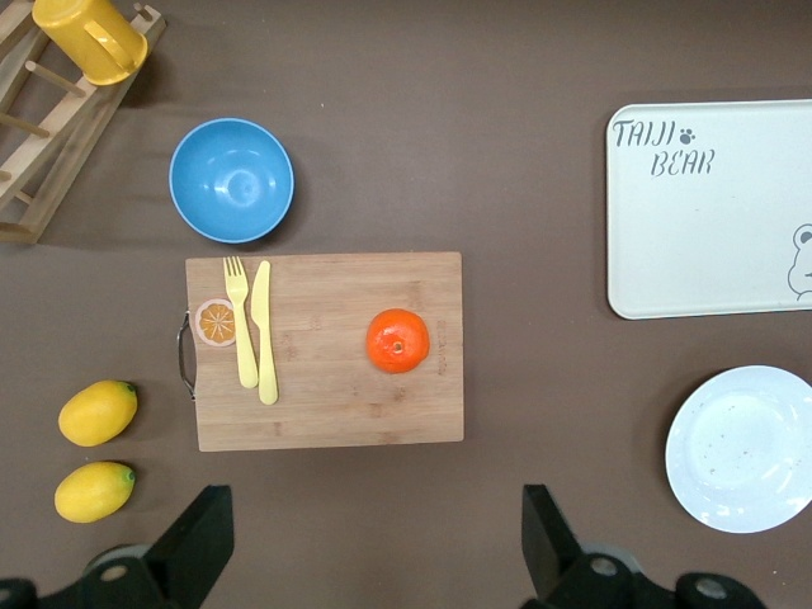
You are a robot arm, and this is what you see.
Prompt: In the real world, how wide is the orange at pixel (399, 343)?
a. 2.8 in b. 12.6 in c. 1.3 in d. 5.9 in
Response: a

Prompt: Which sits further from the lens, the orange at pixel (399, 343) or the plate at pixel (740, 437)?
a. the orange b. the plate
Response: b

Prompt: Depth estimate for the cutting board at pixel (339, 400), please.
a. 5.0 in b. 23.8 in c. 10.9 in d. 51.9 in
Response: b

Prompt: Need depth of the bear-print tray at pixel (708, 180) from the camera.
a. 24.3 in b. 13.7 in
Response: a

